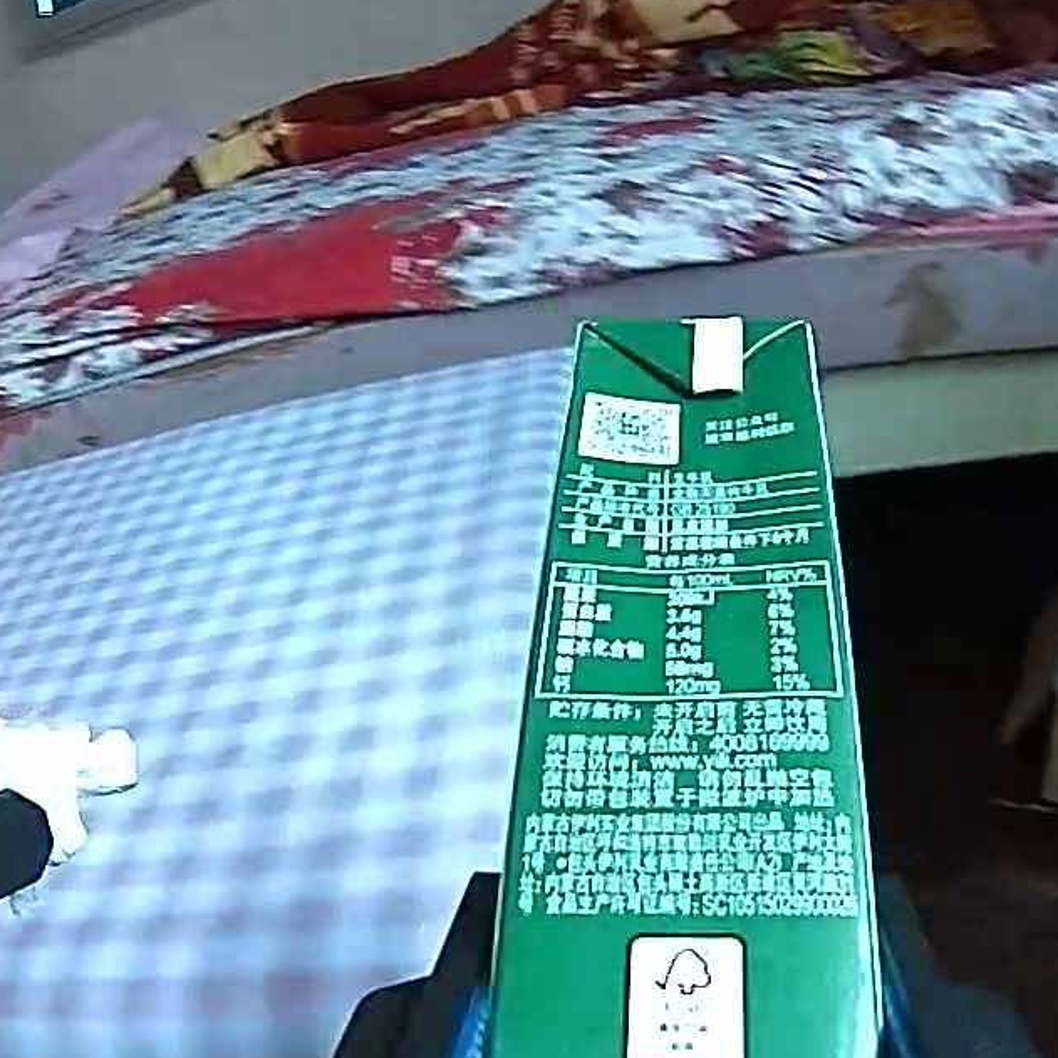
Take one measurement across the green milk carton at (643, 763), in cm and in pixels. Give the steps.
True size ≈ 3.7 cm
Opposite edges: (517, 751), (864, 784)
Apparent size = √((864 - 517)² + (784 - 751)²) = 349 px
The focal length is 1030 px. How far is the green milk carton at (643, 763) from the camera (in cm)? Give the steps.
Distance = focal length · true size / apparent size = 1030 · 3.7 / 349 = 10.9 cm
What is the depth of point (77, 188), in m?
1.603
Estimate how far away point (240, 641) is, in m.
0.443
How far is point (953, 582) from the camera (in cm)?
116.7
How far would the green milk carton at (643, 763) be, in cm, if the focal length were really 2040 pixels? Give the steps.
Distance = focal length · true size / apparent size = 2040 · 3.7 / 349 = 21.6 cm
